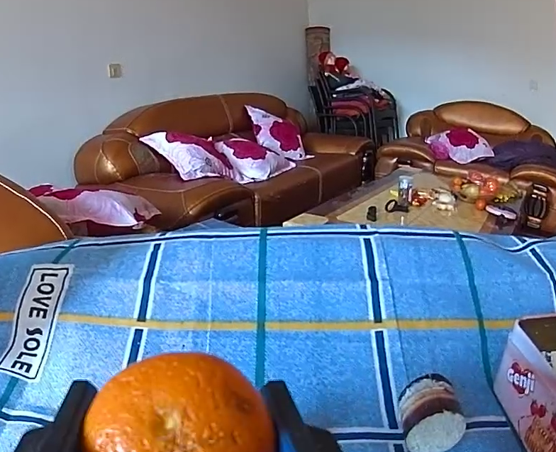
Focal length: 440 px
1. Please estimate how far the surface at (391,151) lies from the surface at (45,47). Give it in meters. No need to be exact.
approx 2.5 m
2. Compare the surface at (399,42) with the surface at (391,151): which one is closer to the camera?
Pretty sure it's the surface at (391,151).
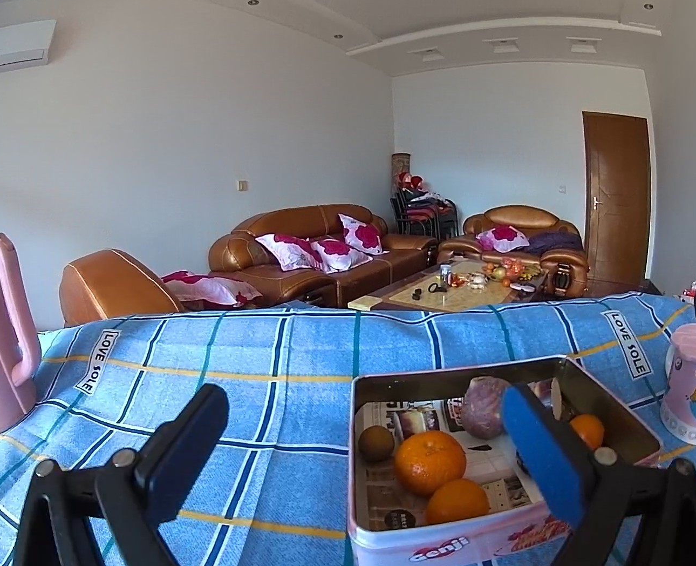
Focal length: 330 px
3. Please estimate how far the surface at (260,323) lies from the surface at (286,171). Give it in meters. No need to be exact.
approx 2.9 m
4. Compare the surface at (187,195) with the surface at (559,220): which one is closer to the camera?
Pretty sure it's the surface at (187,195).
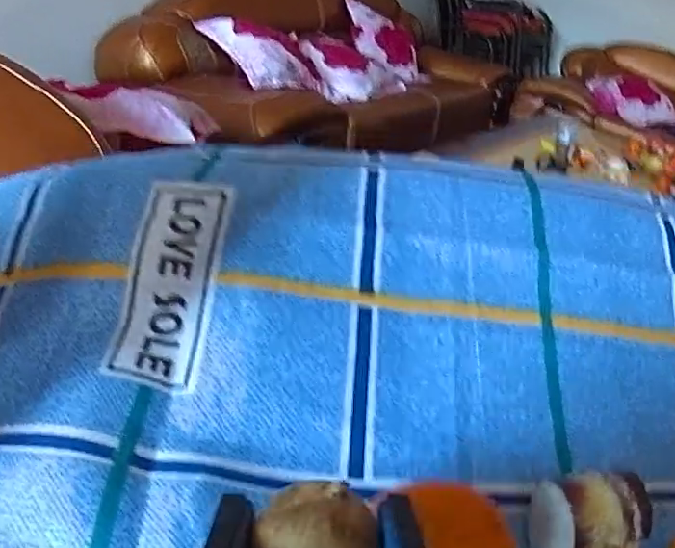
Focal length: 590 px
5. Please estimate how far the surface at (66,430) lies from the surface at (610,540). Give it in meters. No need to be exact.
approx 0.2 m
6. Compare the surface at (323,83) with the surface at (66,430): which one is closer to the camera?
Pretty sure it's the surface at (66,430).
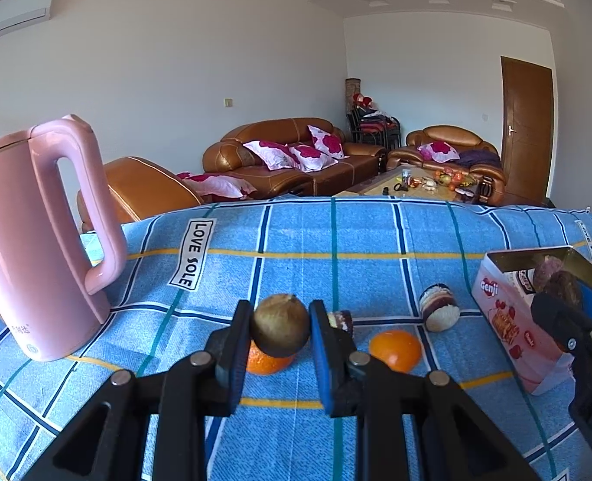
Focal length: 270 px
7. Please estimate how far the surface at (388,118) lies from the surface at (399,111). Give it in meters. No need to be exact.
approx 0.4 m
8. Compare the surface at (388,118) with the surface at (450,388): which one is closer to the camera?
Pretty sure it's the surface at (450,388).
